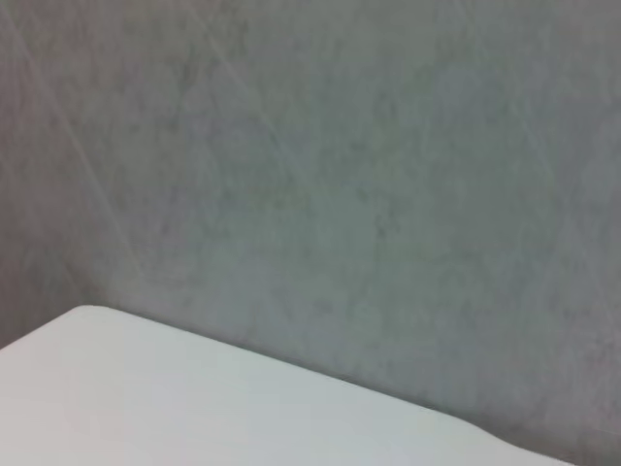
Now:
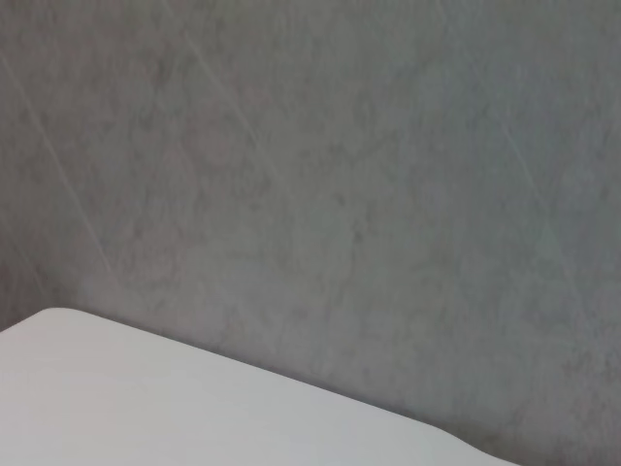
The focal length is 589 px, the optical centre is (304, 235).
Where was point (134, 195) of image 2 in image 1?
[161, 194]
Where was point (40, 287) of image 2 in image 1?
[71, 285]
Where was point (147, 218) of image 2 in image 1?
[173, 217]
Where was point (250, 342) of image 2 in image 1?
[275, 336]
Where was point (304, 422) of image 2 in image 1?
[329, 414]
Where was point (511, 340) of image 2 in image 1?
[533, 332]
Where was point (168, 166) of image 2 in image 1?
[193, 165]
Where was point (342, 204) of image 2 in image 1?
[363, 200]
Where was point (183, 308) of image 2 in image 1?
[209, 304]
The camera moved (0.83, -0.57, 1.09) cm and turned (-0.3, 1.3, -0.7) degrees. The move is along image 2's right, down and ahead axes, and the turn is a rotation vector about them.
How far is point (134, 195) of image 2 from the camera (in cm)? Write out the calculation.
Same point in image 1: (161, 194)
Lens distortion: small
Without the rotation = (161, 194) rotated by (0.3, -1.3, 0.7) degrees = (147, 189)
Disparity in x = 147 - 134 = 13 px
Pixels from centre = 147 - 304 = -157 px
Depth = (focal length * move right - pixels from centre * move ahead) / disparity = (589 * 0.83 - (-157) * 1.09) / 13 = (488.87 - (-171.13)) / 13 = 660 / 13 = 50.8 cm
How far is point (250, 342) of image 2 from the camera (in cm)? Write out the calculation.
Same point in image 1: (275, 336)
Lens distortion: small
Without the rotation = (275, 336) rotated by (0.3, -1.3, 0.7) degrees = (260, 333)
Disparity in x = 260 - 250 = 10 px
Pixels from centre = 260 - 304 = -44 px
Depth = (focal length * move right - pixels from centre * move ahead) / disparity = (589 * 0.83 - (-44) * 1.09) / 10 = (488.87 - (-47.96)) / 10 = 536.83 / 10 = 53.7 cm
